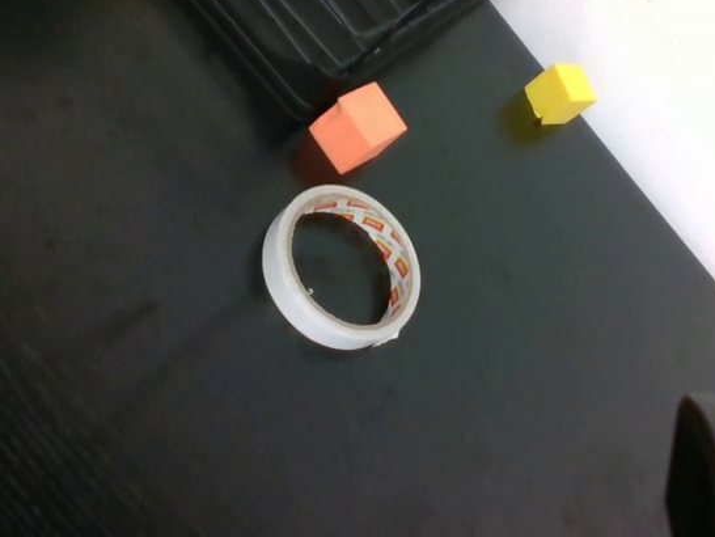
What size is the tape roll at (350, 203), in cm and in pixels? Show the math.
Actual size ≈ 9.6 cm
Opposite edges: (282, 210), (401, 329)
Size in the image = √((401 - 282)² + (329 - 210)²) = 168 px
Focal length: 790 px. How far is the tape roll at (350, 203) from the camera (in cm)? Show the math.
Depth = focal length × actual size / size in the image = 790 × 9.6 / 168 = 45.1 cm
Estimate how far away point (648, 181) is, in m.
0.747
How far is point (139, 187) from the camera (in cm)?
41.8
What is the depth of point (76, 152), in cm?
40.4
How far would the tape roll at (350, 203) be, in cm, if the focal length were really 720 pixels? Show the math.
Depth = focal length × actual size / size in the image = 720 × 9.6 / 168 = 41.1 cm
